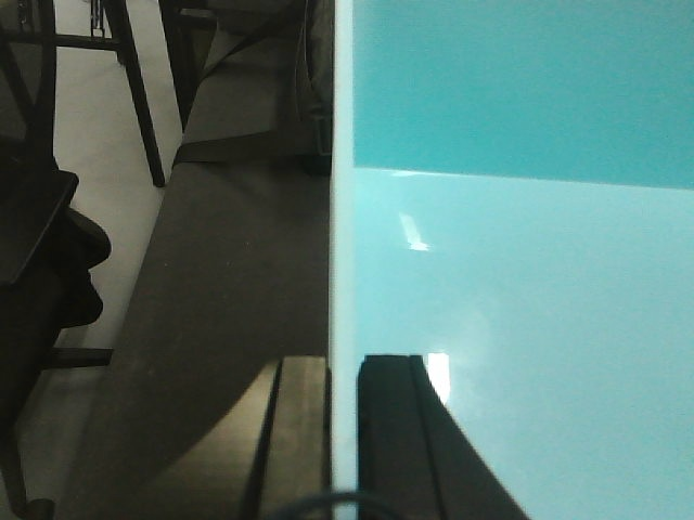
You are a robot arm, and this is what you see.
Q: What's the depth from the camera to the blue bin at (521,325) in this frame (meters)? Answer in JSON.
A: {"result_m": 0.218}
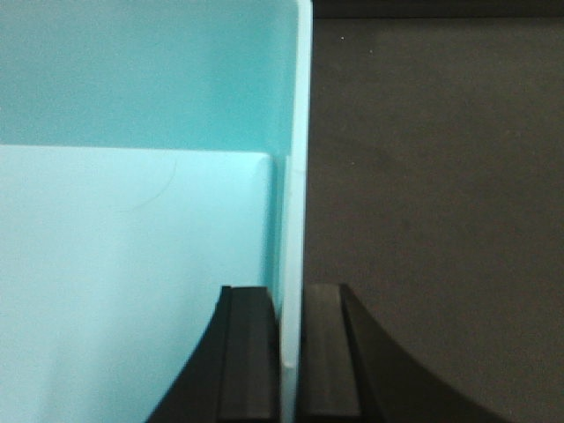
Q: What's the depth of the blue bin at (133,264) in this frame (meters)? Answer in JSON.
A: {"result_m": 0.218}
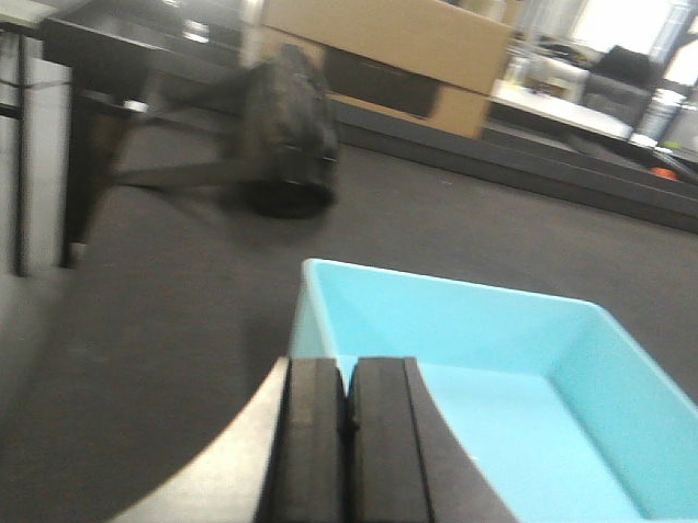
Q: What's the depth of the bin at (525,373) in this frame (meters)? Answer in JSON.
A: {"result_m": 0.559}
